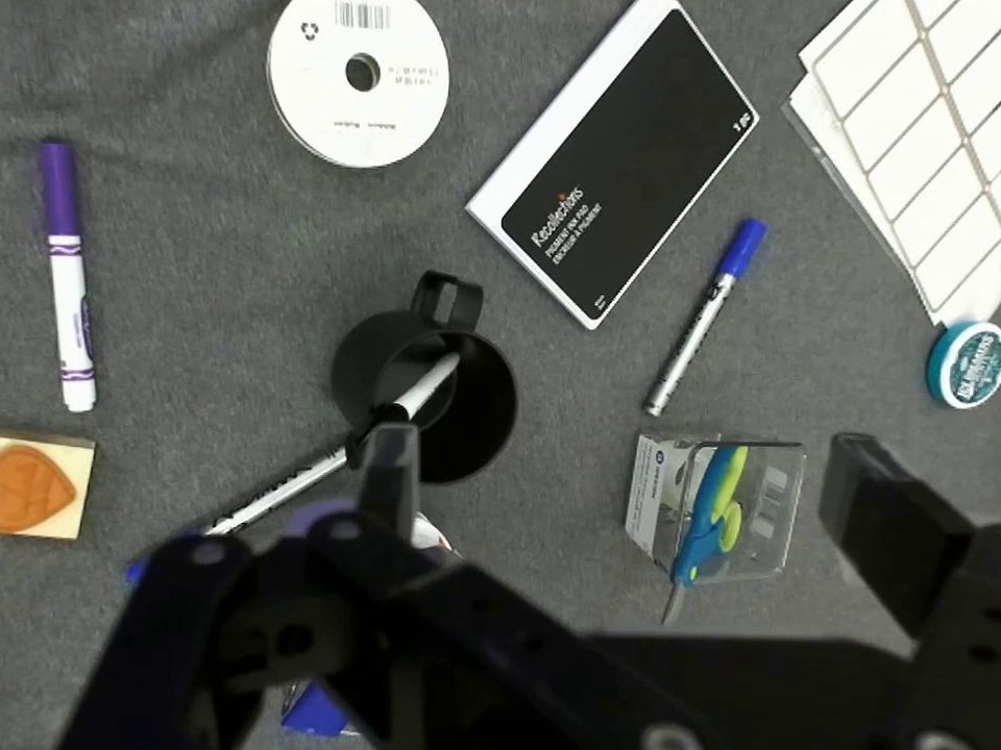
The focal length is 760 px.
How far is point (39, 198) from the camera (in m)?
0.390
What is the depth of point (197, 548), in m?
0.106
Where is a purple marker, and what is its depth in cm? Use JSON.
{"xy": [55, 152], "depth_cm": 38.2}
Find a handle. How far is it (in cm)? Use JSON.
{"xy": [436, 279], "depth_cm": 42.8}
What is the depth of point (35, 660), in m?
0.436
